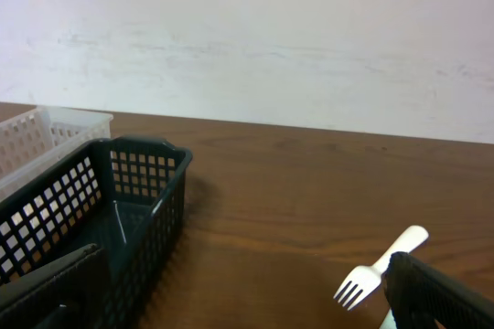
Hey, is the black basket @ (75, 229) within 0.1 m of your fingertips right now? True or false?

False.

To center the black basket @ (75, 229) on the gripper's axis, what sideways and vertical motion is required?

0.187 m to the left, 0.129 m down.

